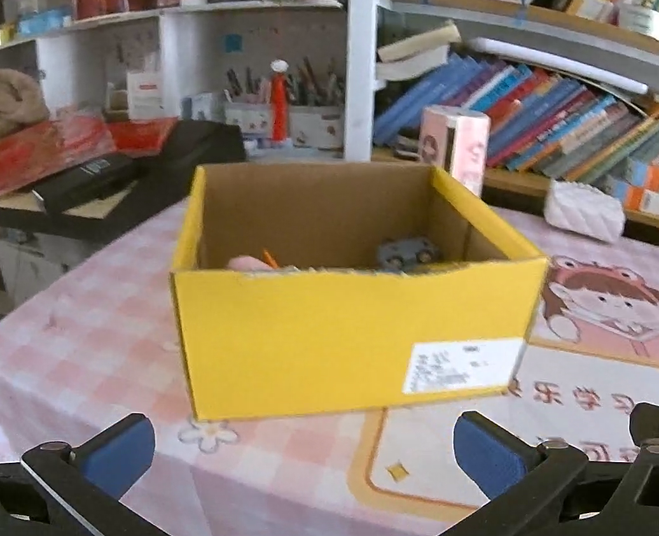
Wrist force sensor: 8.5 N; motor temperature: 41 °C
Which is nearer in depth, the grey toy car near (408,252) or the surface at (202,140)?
The grey toy car near (408,252).
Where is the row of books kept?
On a shelf
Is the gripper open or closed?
The gripper is open.
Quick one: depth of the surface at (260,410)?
About 30.7 cm.
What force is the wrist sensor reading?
8.5 N
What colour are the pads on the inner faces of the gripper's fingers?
The pads are blue.
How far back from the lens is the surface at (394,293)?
About 27.7 cm.
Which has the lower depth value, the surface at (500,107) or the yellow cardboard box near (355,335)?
The yellow cardboard box near (355,335).
